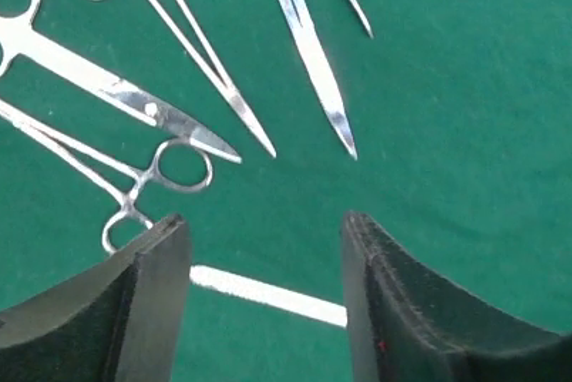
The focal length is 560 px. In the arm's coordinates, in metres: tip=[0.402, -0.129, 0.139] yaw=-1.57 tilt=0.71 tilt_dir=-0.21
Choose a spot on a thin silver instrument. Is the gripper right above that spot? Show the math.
Thin silver instrument: at (16, 34)
Spot straight below the gripper: (228, 150)
Gap right in the image: about -0.089 m
Gap up in the image: about 0.053 m
Image right, in the arm's axes = (cos(yaw), sin(yaw)) = (cos(-1.57), sin(-1.57)) = (0.001, -1.000)
Image up, in the arm's axes = (-sin(yaw), cos(yaw)) = (1.000, 0.001)
Move = gap right * image right + gap up * image up = -0.089 * (0.001, -1.000) + 0.053 * (1.000, 0.001) = (0.053, 0.089) m
Target = tip + move = (0.402, -0.129) + (0.053, 0.089) = (0.455, -0.040) m
Distance to move = sqrt(0.053^2 + 0.089^2) = 0.104 m
Lined up (within 0.02 m)? 0.104 >= 0.02, so no
